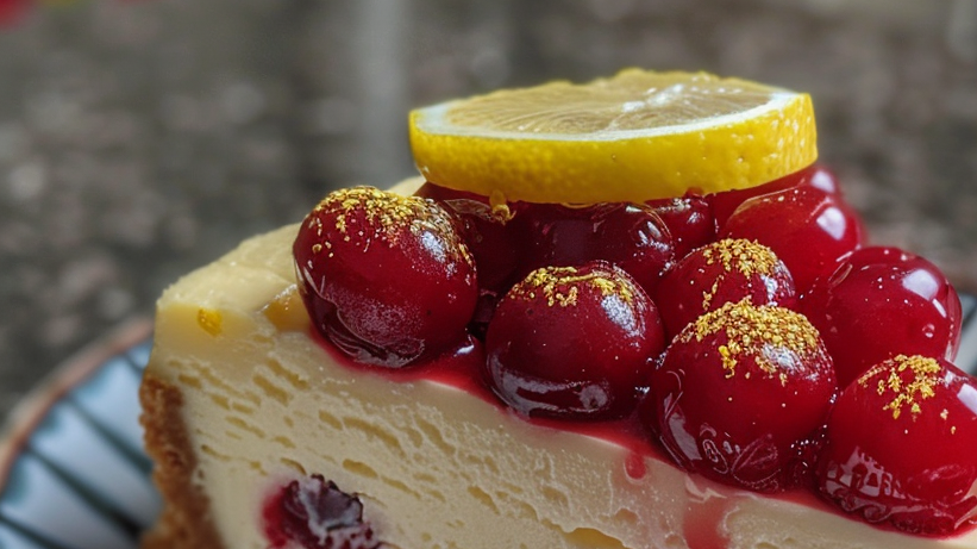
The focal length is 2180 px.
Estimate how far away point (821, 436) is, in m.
0.220
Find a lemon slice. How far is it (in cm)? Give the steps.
Pixel: (615, 138)
Opposite edges: (411, 147), (813, 128)
Span in pixels = √((813 − 411)² + (147 − 128)²) = 402 px
Real span ≈ 4.3 cm
Depth = focal length × real span / span in pixels = 2180 × 4.3 / 402 = 23.3 cm
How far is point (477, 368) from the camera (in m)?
0.233
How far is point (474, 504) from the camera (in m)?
0.240
